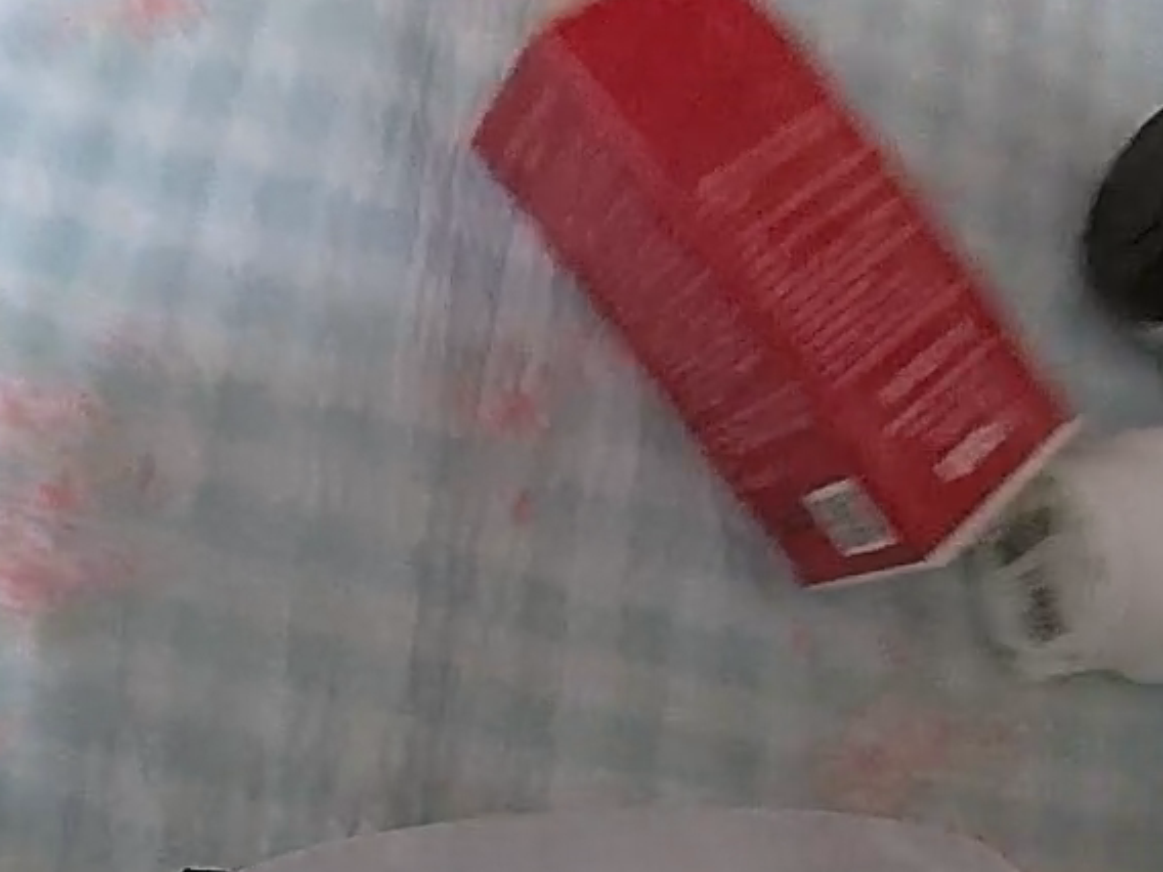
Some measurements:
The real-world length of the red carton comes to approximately 100 mm.
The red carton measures 52 mm across.
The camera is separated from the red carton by 179 mm.
